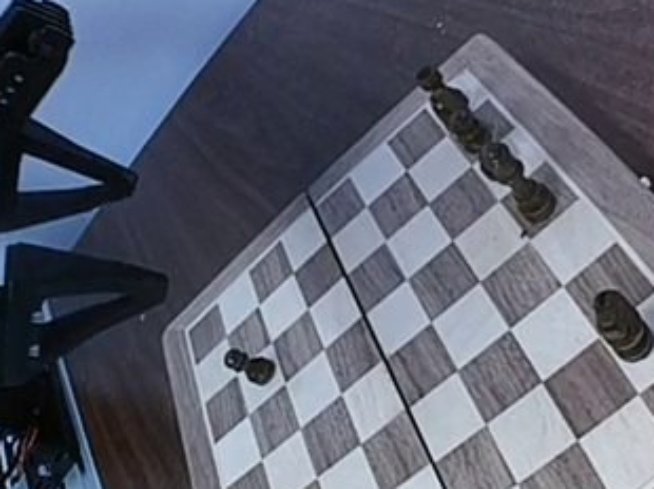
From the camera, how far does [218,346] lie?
43.1 cm

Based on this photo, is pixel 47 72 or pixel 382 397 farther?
pixel 382 397

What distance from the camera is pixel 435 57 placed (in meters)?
0.46

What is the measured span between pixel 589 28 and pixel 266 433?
28.9cm

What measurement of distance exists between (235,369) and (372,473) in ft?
0.36

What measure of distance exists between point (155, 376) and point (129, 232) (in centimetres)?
18.0

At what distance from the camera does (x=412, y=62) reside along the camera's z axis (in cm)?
47.5

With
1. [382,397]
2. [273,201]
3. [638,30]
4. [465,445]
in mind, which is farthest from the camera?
[273,201]

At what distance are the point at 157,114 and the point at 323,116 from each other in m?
0.30

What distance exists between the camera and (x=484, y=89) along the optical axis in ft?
1.24

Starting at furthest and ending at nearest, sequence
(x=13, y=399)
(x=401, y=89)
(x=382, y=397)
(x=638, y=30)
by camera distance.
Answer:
(x=13, y=399) > (x=401, y=89) > (x=638, y=30) > (x=382, y=397)

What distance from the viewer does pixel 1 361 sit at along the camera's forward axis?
26.2 centimetres

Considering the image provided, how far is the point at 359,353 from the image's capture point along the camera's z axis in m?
0.35

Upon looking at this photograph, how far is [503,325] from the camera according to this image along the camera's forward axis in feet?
0.99

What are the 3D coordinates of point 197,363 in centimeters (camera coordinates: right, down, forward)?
(-8.1, 7.4, 43.8)

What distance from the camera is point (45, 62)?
0.23m

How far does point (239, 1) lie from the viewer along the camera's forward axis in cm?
73.8

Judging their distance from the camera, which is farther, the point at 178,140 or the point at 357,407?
the point at 178,140

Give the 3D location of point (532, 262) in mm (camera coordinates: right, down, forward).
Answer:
(91, 7, 309)

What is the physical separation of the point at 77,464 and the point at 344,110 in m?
0.34

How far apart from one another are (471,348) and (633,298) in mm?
76

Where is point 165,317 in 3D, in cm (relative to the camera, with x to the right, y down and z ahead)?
(-12.3, 5.5, 53.4)

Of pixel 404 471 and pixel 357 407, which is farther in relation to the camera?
pixel 357 407
